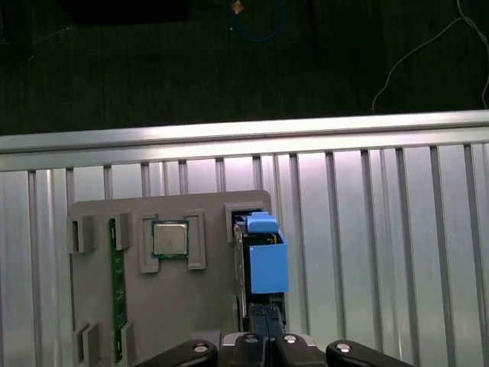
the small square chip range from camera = 0.297 m
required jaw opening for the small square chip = 0.034 m
